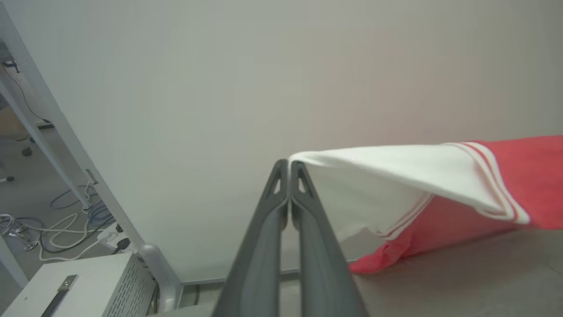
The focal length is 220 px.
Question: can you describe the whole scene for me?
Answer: a dark two-fingered gripper is holding the end of a red and white piece of fabric in front of a plain pale panel. the rest of the cloth stretches off to the right. on the left there are tangled cables on the floor and a white box-like object with a dark item on top.

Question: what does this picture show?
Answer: a robot gripper pinching a red and white cloth in front of a plain, pale surface.

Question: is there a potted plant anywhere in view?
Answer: no, there's no potted plant in view.

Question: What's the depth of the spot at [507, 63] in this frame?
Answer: 31.9 centimeters.

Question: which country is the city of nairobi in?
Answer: kenya

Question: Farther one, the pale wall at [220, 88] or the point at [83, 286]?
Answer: The point at [83, 286].

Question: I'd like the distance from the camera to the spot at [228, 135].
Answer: 34.9 centimeters.

